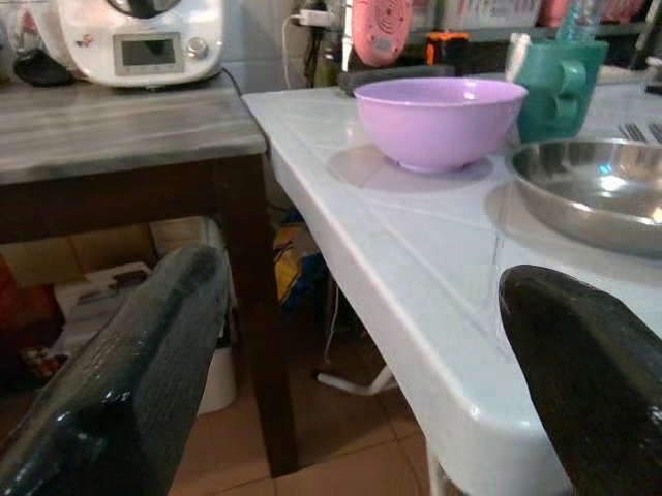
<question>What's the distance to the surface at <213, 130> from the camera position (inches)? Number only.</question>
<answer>20</answer>
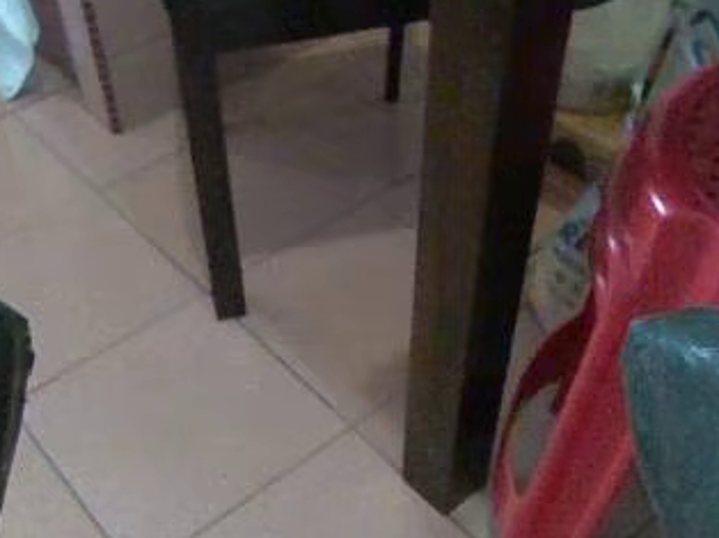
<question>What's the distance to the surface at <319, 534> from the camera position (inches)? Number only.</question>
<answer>36</answer>
